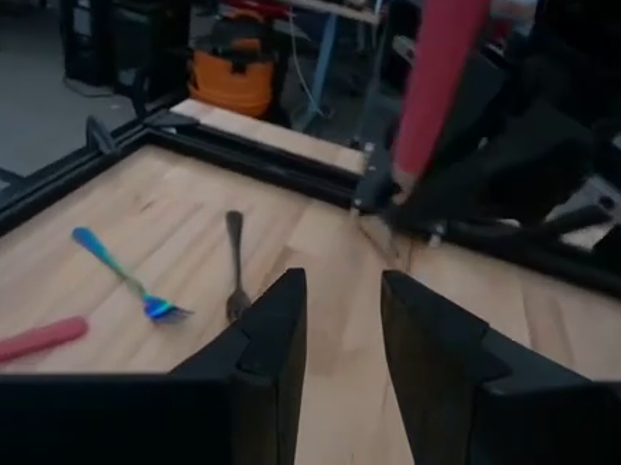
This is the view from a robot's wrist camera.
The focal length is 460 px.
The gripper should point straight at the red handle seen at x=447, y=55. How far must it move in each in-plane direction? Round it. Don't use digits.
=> right by one inch, then up by two inches
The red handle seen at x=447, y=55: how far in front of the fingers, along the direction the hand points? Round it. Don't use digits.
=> two inches
